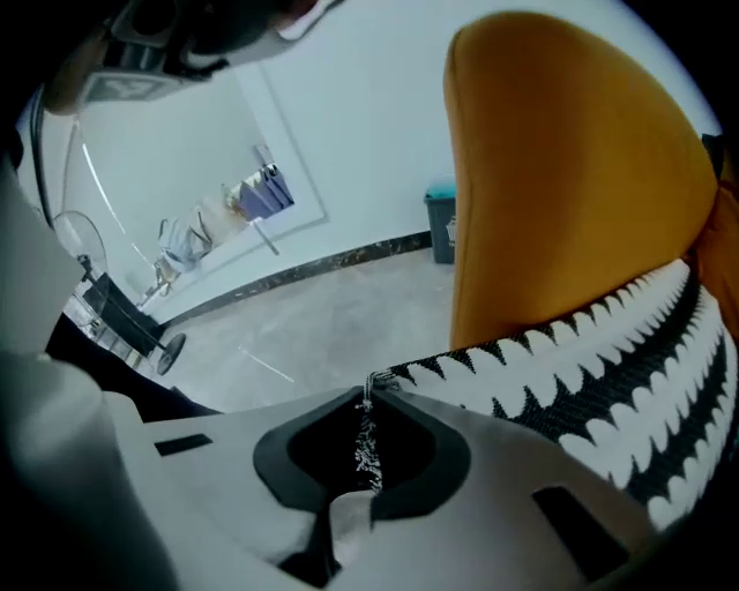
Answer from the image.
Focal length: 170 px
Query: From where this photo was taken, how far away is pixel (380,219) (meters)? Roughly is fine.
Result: Roughly 0.77 m
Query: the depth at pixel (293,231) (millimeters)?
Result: Roughly 791 mm
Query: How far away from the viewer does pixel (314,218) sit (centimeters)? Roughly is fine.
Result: Roughly 76 cm
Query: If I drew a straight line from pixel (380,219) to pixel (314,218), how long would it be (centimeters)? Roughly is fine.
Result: Roughly 31 cm
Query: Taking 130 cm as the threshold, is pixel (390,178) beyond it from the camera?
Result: No
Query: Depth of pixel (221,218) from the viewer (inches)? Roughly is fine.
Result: Roughly 29 in
